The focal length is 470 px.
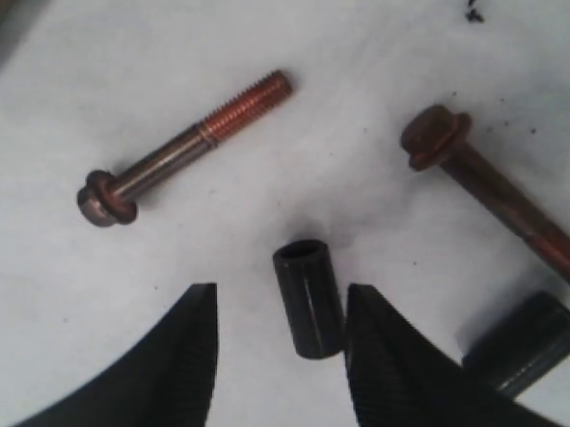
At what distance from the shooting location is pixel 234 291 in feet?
0.624

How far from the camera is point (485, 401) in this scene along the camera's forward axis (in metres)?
0.071

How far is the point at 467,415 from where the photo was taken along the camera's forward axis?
0.219ft

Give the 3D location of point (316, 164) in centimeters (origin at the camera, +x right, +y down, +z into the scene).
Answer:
(1.2, -1.8, 17.2)

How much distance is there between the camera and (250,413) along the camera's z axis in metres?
0.202

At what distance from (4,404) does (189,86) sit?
0.521ft

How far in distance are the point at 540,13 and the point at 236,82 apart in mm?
101

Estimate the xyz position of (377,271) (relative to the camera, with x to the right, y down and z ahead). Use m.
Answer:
(0.035, 0.022, 0.181)

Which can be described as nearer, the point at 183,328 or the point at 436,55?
the point at 183,328

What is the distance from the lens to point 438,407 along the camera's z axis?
6.9 cm

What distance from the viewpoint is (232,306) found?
0.192m

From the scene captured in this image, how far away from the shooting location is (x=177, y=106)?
166mm

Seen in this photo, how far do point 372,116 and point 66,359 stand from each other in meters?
0.157

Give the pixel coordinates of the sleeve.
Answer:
[308,304]

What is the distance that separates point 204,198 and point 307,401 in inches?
3.66

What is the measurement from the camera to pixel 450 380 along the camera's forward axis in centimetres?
7.7

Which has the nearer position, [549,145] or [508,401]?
[508,401]
